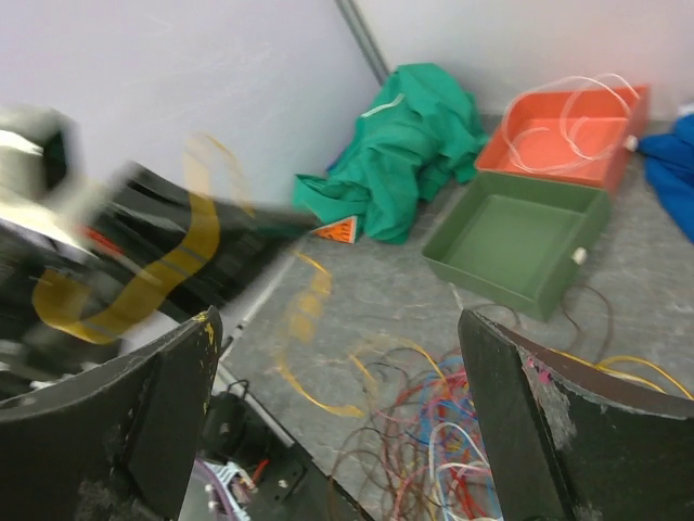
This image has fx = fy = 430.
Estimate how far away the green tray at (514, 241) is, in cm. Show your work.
Real size ≈ 19.4 cm
Edges: (488, 298), (539, 179)
Apparent size = sqrt((539 - 488)^2 + (298 - 179)^2) = 129 px
Distance from the camera = focal length * real size / apparent size = 430 * 19.4 / 129 = 64.7 cm
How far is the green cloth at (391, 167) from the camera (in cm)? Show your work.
Real size ≈ 30.4 cm
Edges: (346, 216), (465, 91)
Apparent size = sqrt((465 - 346)^2 + (216 - 91)^2) = 173 px
Distance from the camera = focal length * real size / apparent size = 430 * 30.4 / 173 = 75.6 cm
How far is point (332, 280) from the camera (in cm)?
80.3
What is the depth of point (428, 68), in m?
0.778
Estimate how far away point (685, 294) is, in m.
0.485
